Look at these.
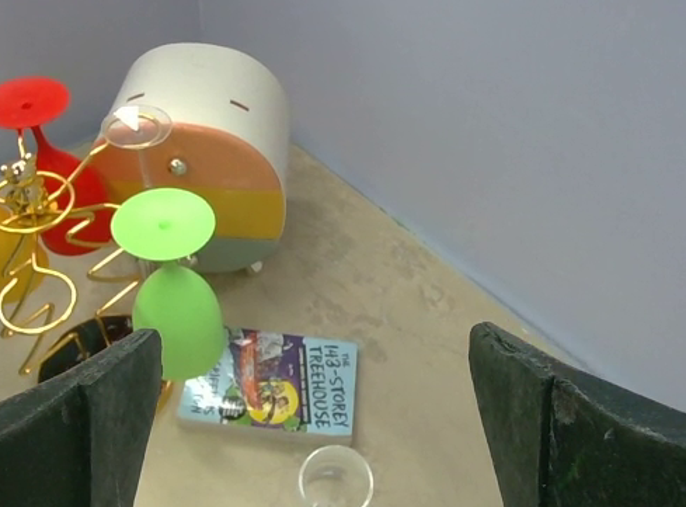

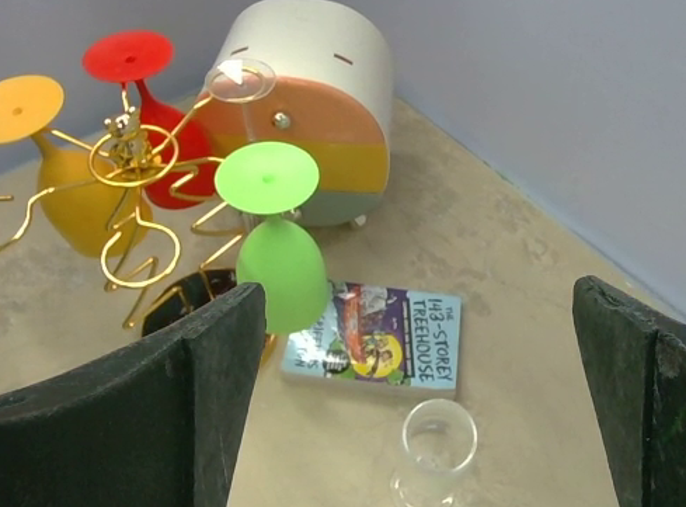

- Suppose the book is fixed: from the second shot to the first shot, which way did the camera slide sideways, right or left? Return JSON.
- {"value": "right"}
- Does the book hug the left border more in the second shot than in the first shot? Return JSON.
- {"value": "no"}
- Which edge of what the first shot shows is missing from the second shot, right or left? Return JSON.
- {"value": "right"}
